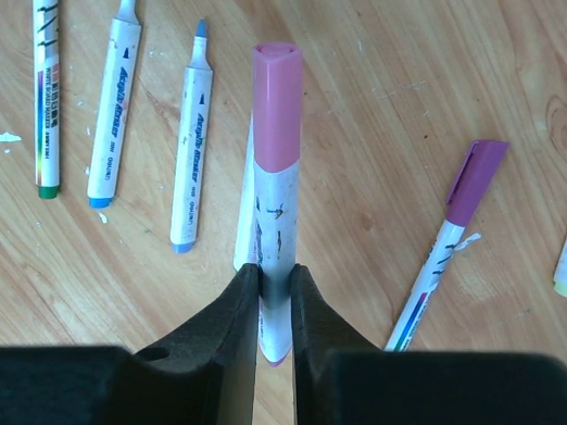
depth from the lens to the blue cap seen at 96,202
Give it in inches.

The distance between the lens and the blue cap seen at 96,202 is 8.5in.

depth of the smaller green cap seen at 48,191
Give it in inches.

The distance between the lens and the smaller green cap seen at 48,191 is 8.6in.

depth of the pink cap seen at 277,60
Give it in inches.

The distance between the lens and the pink cap seen at 277,60 is 3.7in.

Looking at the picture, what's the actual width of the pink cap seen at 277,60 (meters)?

In reality, the pink cap seen at 277,60 is 0.012m wide.

